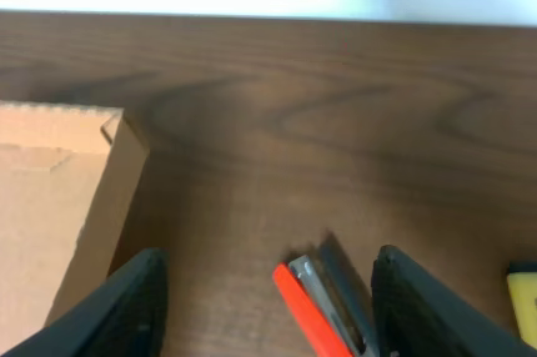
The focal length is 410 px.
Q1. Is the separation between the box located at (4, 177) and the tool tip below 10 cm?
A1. nope

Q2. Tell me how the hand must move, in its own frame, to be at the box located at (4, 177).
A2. left: 15.4 cm, down: 5.2 cm, forward: 13.0 cm

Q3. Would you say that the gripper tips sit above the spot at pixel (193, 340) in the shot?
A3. yep

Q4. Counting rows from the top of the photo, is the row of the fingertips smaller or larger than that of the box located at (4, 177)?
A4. larger

